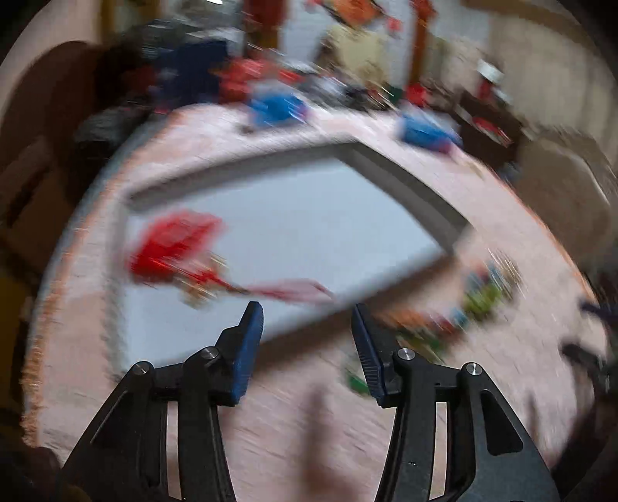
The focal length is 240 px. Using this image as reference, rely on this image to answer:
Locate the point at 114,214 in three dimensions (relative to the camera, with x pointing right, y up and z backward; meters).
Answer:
(-0.270, 0.054, -0.252)

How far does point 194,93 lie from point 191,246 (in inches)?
28.43

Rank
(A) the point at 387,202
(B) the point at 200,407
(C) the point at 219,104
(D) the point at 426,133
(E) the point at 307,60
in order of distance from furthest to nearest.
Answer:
(E) the point at 307,60 → (C) the point at 219,104 → (D) the point at 426,133 → (A) the point at 387,202 → (B) the point at 200,407

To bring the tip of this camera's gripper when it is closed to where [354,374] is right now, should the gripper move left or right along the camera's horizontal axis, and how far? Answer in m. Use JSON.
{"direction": "right", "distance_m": 0.033}

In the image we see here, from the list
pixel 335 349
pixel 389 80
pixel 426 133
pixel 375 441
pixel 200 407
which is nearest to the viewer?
pixel 200 407

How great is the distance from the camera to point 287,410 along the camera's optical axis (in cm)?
12.7

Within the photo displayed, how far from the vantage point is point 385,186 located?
294mm

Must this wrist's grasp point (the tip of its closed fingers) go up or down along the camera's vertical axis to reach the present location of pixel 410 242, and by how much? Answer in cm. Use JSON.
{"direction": "up", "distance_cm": 4.5}

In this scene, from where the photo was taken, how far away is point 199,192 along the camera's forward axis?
27.4 cm

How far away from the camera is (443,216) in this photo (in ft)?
0.757

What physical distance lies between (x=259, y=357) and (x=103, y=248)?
23.3 cm

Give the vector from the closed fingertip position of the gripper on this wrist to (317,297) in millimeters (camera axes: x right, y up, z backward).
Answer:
(9, 0, -54)

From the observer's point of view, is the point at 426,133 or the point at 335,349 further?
the point at 426,133

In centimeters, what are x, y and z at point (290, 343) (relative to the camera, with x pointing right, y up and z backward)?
(-1.1, -6.3, -15.7)

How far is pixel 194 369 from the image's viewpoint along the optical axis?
0.067 metres

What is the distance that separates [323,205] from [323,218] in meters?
0.023

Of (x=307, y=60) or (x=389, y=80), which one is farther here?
(x=389, y=80)

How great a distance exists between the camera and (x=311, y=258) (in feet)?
0.691

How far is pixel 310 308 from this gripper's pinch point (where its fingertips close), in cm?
4.7

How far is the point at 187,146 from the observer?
39.0 centimetres

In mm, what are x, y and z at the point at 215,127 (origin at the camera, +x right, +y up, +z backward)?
(-204, 284, -458)

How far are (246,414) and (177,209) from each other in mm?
232

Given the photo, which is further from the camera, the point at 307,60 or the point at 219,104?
the point at 307,60

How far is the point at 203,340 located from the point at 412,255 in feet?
0.659

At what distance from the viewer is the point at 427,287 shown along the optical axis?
0.194 metres

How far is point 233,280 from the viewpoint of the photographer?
0.191 meters

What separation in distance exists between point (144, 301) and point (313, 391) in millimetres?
158
